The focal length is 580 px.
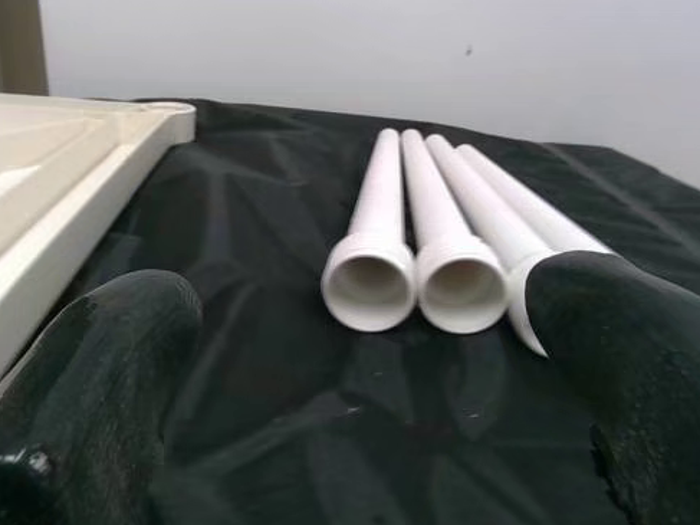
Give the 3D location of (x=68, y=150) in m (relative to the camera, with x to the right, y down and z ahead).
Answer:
(-0.180, -0.072, 0.357)

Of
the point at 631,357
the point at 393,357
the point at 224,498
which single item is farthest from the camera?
the point at 393,357

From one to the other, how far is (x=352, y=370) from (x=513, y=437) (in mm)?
72

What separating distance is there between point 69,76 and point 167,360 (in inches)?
30.72

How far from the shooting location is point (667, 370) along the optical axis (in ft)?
0.230

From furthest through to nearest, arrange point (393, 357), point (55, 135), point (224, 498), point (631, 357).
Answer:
point (55, 135) > point (393, 357) > point (224, 498) > point (631, 357)

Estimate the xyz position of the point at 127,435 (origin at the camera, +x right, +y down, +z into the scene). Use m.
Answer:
(-0.027, 0.020, 0.069)

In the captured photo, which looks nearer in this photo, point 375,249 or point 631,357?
point 631,357

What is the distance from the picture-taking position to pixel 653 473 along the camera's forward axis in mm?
73

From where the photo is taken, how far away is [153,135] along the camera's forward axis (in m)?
0.445

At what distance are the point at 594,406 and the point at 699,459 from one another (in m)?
0.020

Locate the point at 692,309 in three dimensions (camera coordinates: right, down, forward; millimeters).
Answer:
(41, 6, 74)

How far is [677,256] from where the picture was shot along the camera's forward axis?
0.430 metres

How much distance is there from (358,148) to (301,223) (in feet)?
0.771

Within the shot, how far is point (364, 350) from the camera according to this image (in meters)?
0.281

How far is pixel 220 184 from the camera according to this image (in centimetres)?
43.4

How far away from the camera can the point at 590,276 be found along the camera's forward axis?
8.9 cm

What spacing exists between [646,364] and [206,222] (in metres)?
0.328

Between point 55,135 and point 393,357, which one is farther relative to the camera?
point 55,135

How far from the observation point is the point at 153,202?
15.89 inches

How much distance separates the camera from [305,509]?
196 millimetres

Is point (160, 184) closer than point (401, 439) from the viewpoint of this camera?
No
